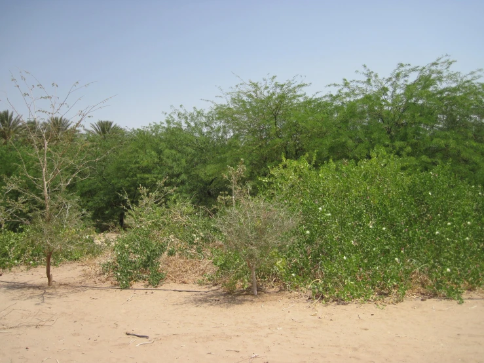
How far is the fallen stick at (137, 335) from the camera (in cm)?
520.7
